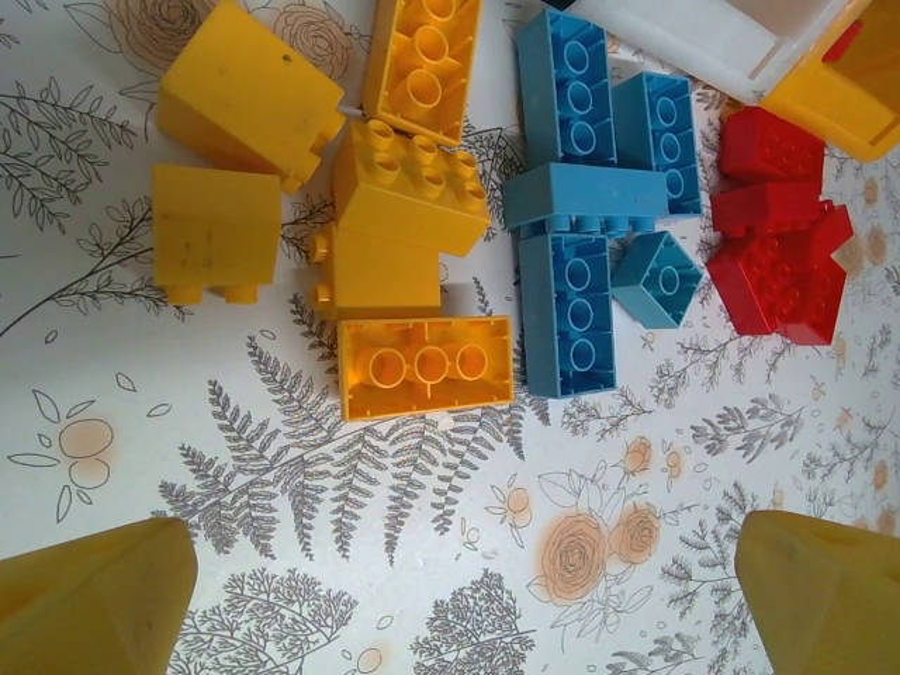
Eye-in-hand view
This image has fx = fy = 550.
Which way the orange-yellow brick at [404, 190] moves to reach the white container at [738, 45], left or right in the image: right.
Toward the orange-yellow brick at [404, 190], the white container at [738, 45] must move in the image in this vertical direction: down.
